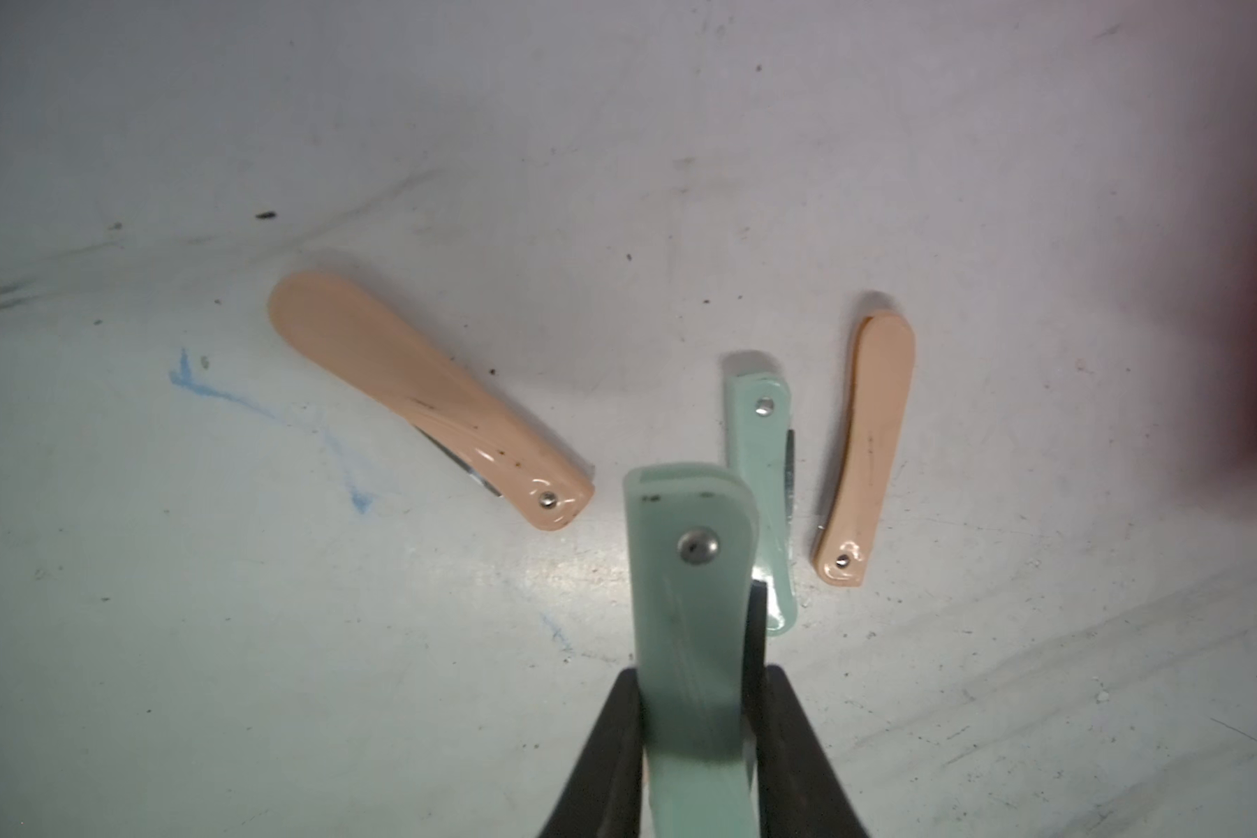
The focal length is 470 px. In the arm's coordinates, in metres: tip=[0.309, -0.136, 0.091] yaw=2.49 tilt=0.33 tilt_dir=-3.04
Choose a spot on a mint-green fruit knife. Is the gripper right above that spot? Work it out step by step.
Mint-green fruit knife: at (691, 616)
Where the gripper would land: (680, 685)
Offset right in the picture ≈ -0.002 m
Offset up in the picture ≈ 0.025 m
Picture right, in the arm's axes = (cos(yaw), sin(yaw)) = (cos(2.49), sin(2.49)) = (-0.795, 0.606)
Picture up, in the arm's axes = (-sin(yaw), cos(yaw)) = (-0.606, -0.795)
Move = offset right * picture right + offset up * picture up = -0.002 * (-0.795, 0.606) + 0.025 * (-0.606, -0.795) = (-0.014, -0.021) m
Goal = tip + move = (0.309, -0.136) + (-0.014, -0.021) = (0.295, -0.157) m
Length of the move = sqrt((-0.014)^2 + (-0.021)^2) = 0.025 m
Lined up (within 0.02 m)? 0.025 >= 0.02, so no
